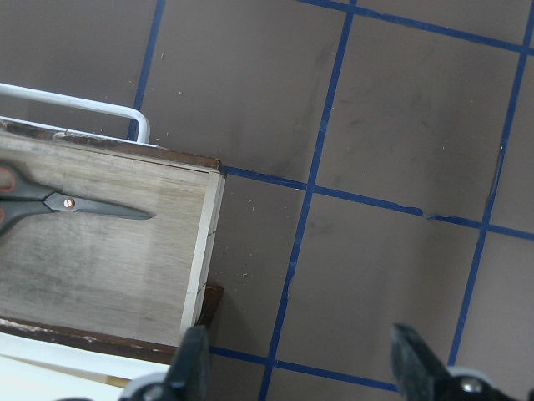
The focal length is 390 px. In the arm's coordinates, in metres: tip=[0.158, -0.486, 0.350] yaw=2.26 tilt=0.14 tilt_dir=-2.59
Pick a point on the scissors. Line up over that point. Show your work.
Scissors: pixel (25, 198)
Going straight down, the gripper lands at: (275, 254)
Gap right in the picture ≈ -0.246 m
Gap up in the picture ≈ 0.073 m
Picture right, in the arm's axes = (cos(yaw), sin(yaw)) = (cos(2.26), sin(2.26)) = (-0.636, 0.772)
Picture up, in the arm's axes = (-sin(yaw), cos(yaw)) = (-0.772, -0.636)
Move = gap right × picture right + gap up × picture up = -0.246 × (-0.636, 0.772) + 0.073 × (-0.772, -0.636) = (0.100, -0.236) m
Goal = tip + move = (0.158, -0.486) + (0.100, -0.236) = (0.258, -0.722) m
Distance to move = √(0.100² + (-0.236)²) = 0.256 m
Lined up before the move (within 0.02 m)? 0.256 ≥ 0.02, so no
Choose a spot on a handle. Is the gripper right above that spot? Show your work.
Handle: pixel (28, 93)
Going straight down, the gripper lands at: (275, 254)
Gap right in the picture ≈ -0.229 m
Gap up in the picture ≈ 0.168 m
Picture right, in the arm's axes = (cos(yaw), sin(yaw)) = (cos(2.26), sin(2.26)) = (-0.636, 0.772)
Picture up, in the arm's axes = (-sin(yaw), cos(yaw)) = (-0.772, -0.636)
Move = gap right × picture right + gap up × picture up = -0.229 × (-0.636, 0.772) + 0.168 × (-0.772, -0.636) = (0.016, -0.284) m
Goal = tip + move = (0.158, -0.486) + (0.016, -0.284) = (0.174, -0.770) m
Distance to move = √(0.016² + (-0.284)²) = 0.284 m
Lined up (within 0.02 m)? 0.284 ≥ 0.02, so no
